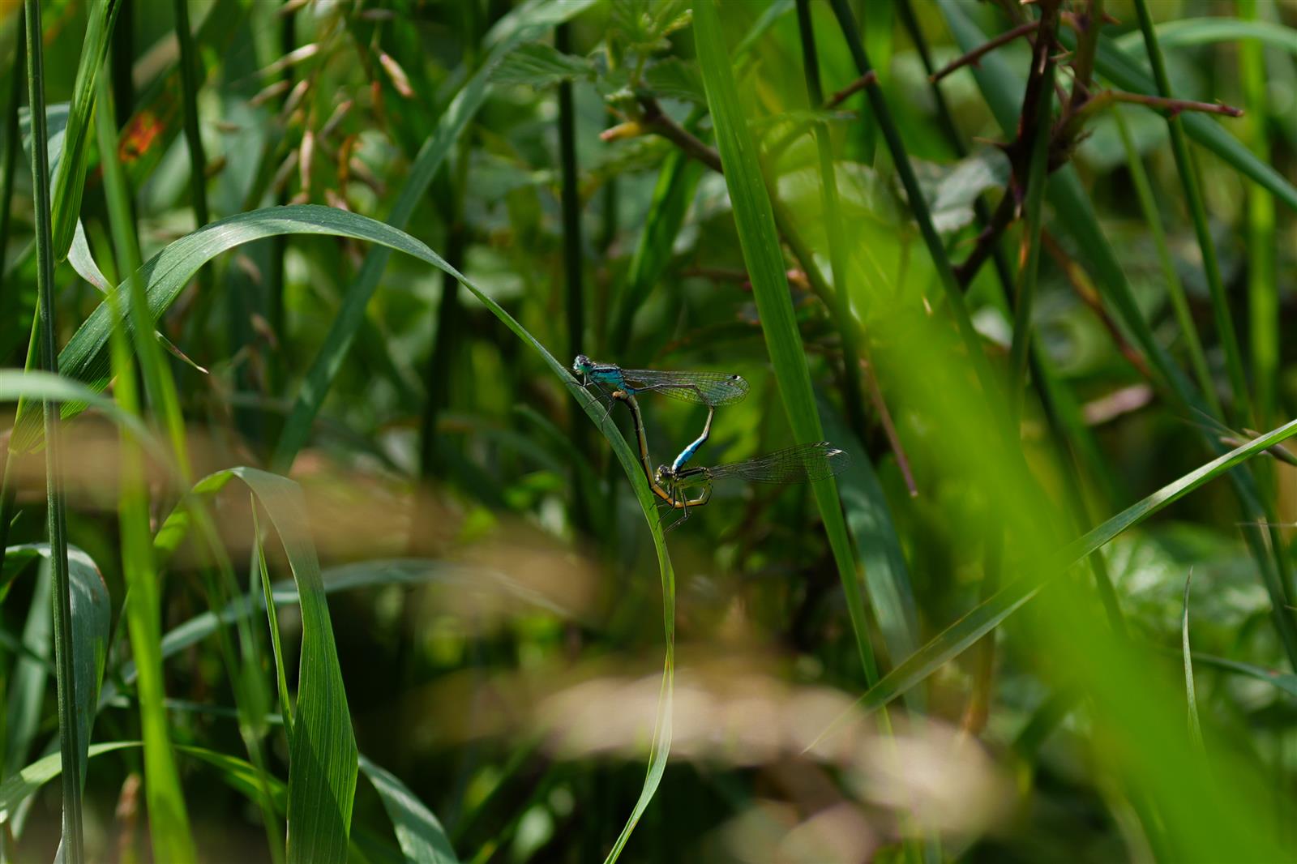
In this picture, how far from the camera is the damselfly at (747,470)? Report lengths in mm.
Somewhere near 216 millimeters.

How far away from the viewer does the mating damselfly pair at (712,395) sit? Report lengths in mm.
229 millimeters from the camera.

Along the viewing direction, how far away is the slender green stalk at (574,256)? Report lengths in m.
0.222 meters from the camera.

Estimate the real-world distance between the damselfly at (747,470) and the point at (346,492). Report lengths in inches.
I get 3.4 inches.

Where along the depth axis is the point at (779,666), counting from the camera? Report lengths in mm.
Roughly 238 millimeters from the viewpoint.

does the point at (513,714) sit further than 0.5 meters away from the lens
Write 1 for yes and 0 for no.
0

